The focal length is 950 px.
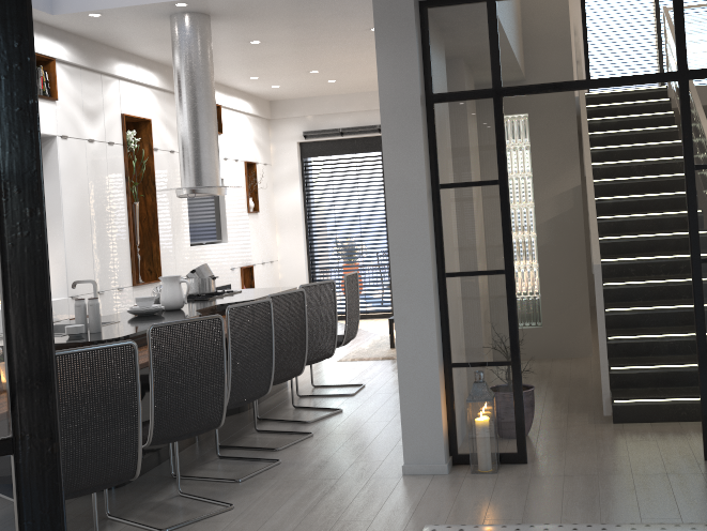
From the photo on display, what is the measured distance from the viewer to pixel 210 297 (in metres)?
8.24

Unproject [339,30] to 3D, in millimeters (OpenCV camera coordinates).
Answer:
(-138, -2320, 9283)

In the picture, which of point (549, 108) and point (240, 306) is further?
point (549, 108)

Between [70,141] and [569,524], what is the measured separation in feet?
20.0

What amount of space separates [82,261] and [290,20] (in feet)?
9.59

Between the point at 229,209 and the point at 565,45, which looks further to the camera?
the point at 229,209

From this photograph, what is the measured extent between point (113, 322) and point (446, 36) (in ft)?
9.52

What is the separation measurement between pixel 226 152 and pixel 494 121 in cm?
754

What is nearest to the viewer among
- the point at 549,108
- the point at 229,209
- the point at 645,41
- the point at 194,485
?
the point at 645,41

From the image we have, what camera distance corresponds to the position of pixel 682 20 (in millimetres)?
5095

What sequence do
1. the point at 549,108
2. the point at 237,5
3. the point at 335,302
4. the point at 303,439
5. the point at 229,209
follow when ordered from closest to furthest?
the point at 303,439
the point at 335,302
the point at 237,5
the point at 549,108
the point at 229,209

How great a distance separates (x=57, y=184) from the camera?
8520 mm

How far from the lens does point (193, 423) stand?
4.92 meters

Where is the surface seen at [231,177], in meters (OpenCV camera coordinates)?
(-1.61, -1.17, 12.61)

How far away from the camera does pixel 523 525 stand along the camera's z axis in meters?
4.35

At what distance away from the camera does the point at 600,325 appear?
630cm

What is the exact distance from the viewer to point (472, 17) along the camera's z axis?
5377 mm

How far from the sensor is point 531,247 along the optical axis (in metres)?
9.25

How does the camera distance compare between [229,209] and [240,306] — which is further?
[229,209]

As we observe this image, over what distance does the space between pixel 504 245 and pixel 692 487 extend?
1622 millimetres

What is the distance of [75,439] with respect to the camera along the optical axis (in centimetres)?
390

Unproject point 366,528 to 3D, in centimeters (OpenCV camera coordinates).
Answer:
(6, 124, 455)

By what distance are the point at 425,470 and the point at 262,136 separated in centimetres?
922
